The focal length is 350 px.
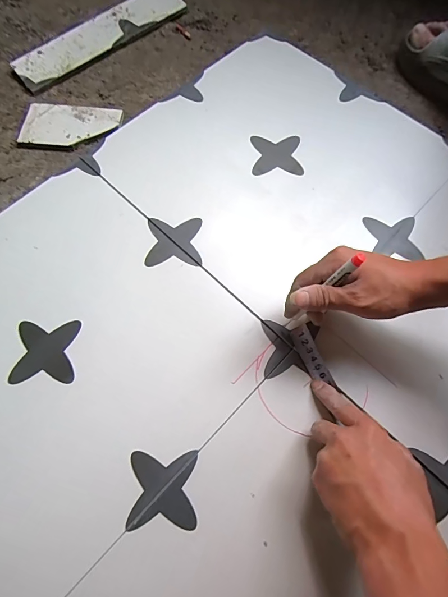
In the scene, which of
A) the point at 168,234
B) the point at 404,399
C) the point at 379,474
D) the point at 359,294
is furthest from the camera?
the point at 168,234

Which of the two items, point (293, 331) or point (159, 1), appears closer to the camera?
point (293, 331)

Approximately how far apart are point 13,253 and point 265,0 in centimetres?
61.9

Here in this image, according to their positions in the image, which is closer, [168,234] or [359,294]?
[359,294]

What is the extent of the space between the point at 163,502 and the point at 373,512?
197 mm

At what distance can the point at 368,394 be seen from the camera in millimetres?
378

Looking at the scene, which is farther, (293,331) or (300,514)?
(293,331)

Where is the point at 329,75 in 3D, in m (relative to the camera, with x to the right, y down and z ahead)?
(0.171, -0.360, 0.560)

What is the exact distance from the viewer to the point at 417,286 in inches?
12.13

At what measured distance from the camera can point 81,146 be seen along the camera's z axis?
516 mm

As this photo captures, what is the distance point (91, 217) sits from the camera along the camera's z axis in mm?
460

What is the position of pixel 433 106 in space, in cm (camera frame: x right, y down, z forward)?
(33.6, -30.8, 55.7)

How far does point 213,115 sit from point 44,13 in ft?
1.239

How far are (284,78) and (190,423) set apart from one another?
1.759 feet

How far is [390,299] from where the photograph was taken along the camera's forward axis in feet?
1.025

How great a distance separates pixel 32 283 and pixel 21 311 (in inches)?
1.45

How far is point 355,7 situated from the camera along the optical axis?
0.615 metres

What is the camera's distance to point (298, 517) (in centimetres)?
33.8

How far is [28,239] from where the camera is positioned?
449mm

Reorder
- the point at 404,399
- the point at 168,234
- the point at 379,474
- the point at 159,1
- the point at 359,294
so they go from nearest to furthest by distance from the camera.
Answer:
1. the point at 379,474
2. the point at 359,294
3. the point at 404,399
4. the point at 168,234
5. the point at 159,1

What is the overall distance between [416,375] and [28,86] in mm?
697

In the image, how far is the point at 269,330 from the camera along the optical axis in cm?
40.8

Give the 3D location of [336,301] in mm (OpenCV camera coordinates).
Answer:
(103, 3, 319)
